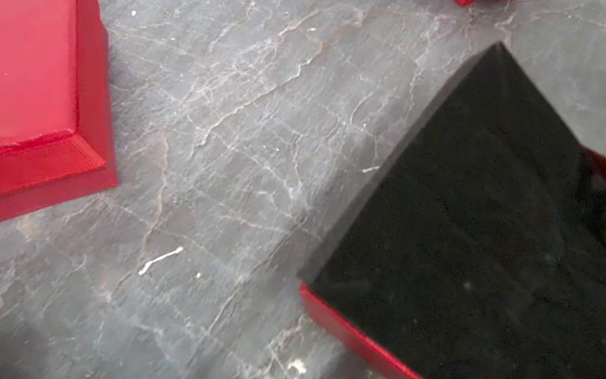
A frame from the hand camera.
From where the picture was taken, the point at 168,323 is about 142mm away.
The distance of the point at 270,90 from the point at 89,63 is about 68mm.
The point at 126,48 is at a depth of 199mm.
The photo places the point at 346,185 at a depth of 158mm.
